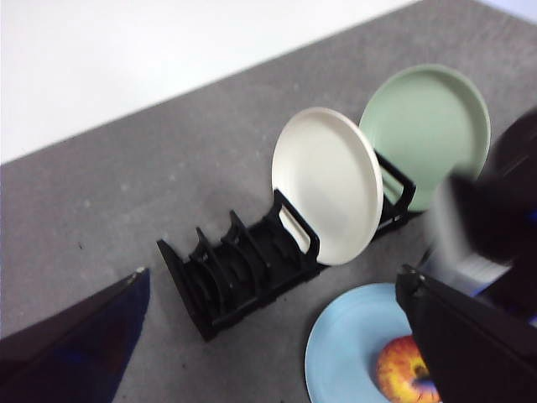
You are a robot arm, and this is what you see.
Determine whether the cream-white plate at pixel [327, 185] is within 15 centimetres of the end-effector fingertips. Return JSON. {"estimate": false}
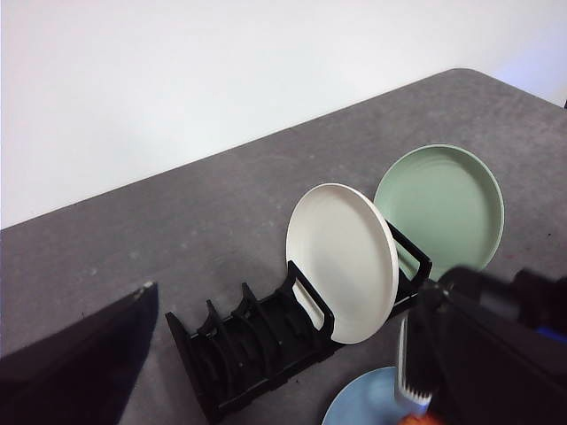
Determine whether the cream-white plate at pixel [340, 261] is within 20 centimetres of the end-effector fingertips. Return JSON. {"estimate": false}
